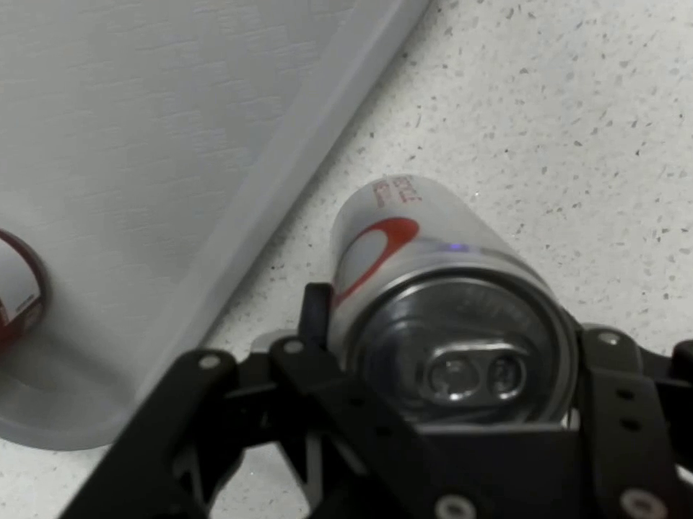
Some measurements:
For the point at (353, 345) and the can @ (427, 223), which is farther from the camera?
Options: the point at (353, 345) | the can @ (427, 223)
the can @ (427, 223)
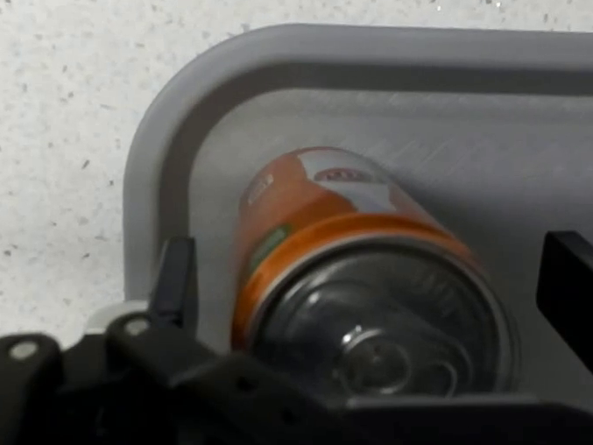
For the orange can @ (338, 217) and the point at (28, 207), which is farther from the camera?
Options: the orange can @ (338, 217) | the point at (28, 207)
the point at (28, 207)
